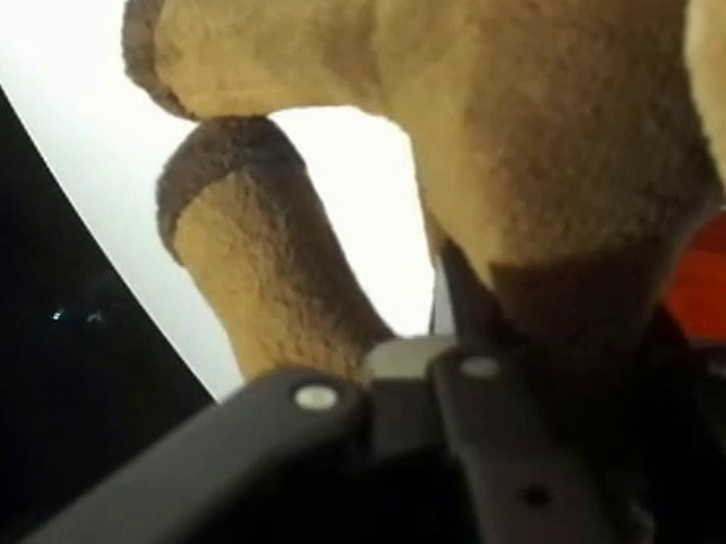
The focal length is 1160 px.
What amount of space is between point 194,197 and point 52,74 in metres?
0.486

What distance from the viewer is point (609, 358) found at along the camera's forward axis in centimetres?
13.9

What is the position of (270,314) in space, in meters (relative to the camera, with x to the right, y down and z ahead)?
(-0.014, 0.006, 0.170)

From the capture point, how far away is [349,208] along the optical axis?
0.513m

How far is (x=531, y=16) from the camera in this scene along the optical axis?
127mm

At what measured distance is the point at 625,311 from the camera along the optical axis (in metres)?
0.136

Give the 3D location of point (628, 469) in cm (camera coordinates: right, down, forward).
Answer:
(3.2, 2.4, 14.5)

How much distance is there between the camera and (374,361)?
13.7 centimetres

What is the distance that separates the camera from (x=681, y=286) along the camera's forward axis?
230 mm

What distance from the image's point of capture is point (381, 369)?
0.439ft

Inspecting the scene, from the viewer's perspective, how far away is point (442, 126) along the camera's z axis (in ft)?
0.439

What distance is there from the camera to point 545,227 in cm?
13.1

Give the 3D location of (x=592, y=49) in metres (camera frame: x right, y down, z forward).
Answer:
(0.025, -0.024, 0.126)

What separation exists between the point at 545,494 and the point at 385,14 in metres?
0.065

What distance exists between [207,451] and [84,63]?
515mm
